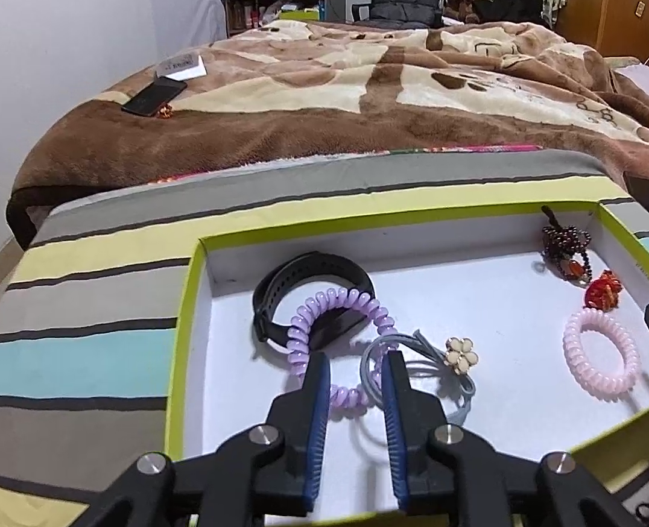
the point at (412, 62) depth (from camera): 80.8 cm
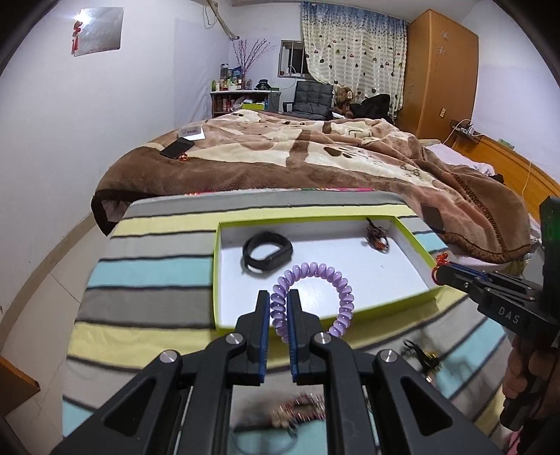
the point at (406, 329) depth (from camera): 19.6 cm
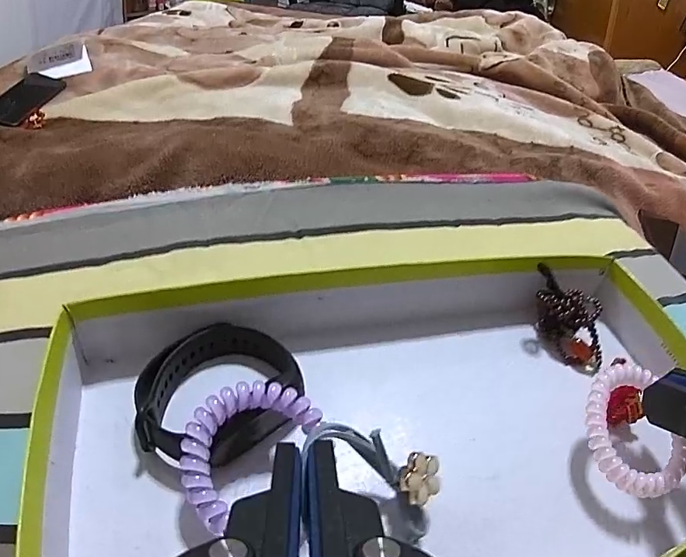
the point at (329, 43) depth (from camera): 93.0 cm
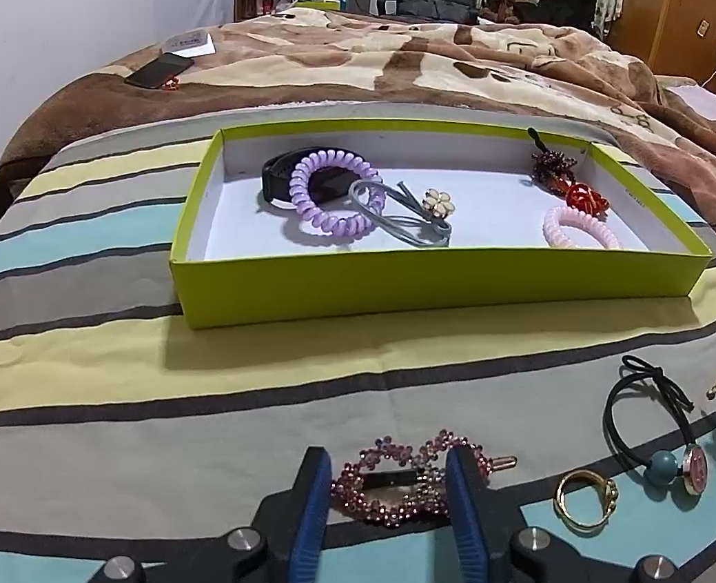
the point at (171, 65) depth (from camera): 72.0 cm
